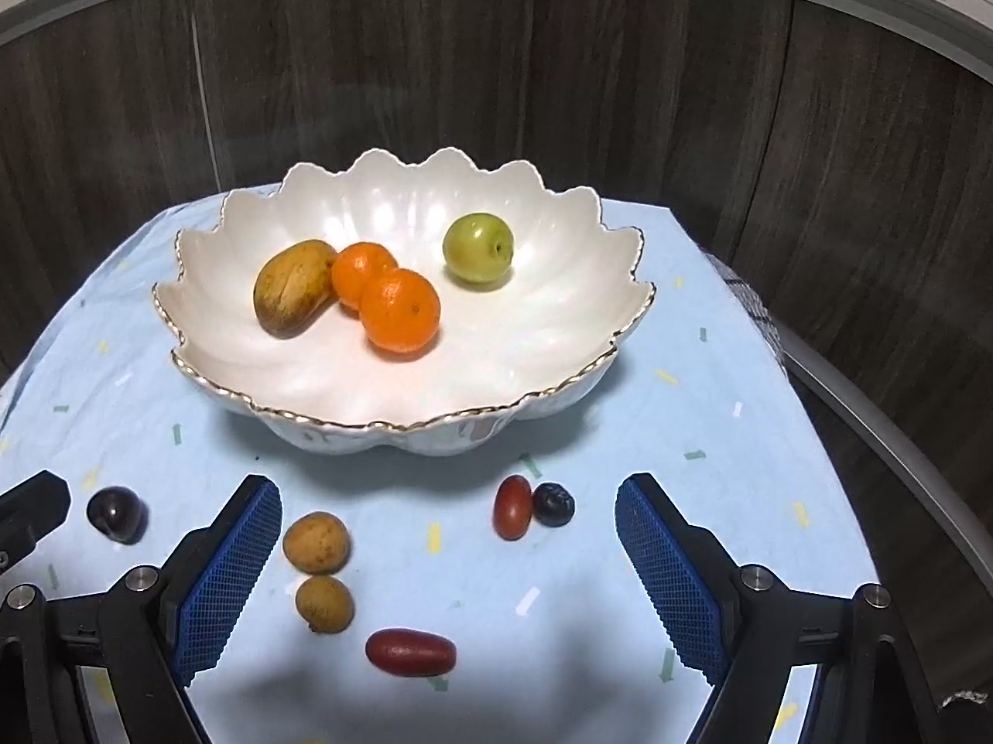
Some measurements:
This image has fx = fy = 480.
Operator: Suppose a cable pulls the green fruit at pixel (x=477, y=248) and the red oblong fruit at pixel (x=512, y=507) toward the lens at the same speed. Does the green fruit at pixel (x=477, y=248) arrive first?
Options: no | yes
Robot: no
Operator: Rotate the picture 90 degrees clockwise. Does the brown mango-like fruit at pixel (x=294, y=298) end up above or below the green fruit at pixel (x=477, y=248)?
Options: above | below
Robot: above
